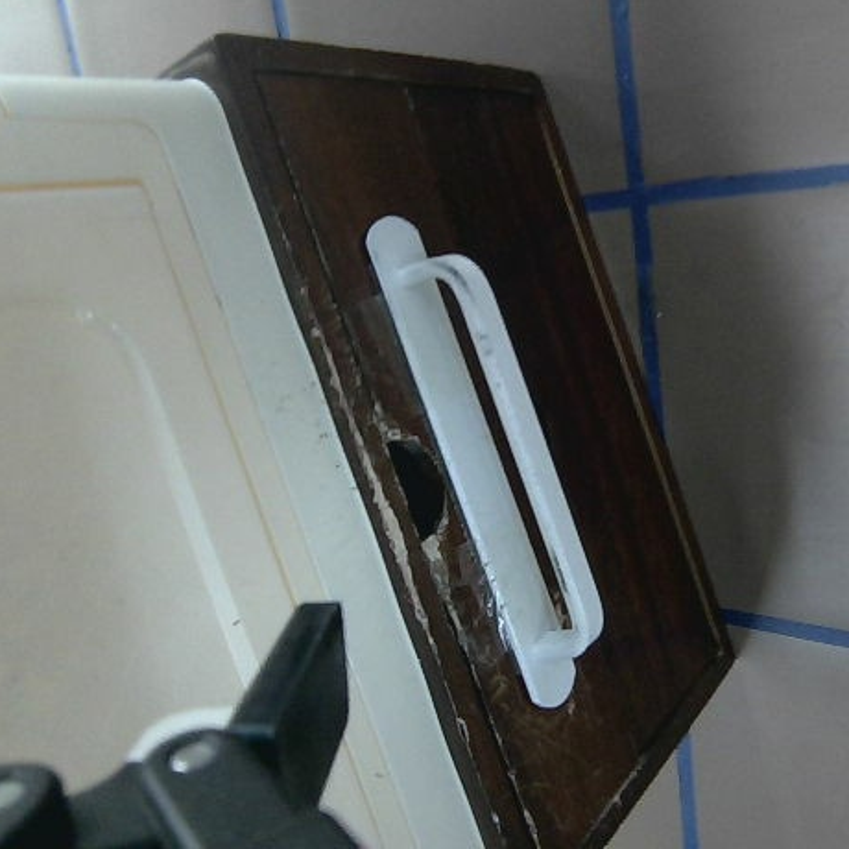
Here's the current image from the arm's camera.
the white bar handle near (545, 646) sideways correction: 1.3 cm left
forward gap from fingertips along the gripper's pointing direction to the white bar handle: 16.4 cm
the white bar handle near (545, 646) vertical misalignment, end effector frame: 9.3 cm down
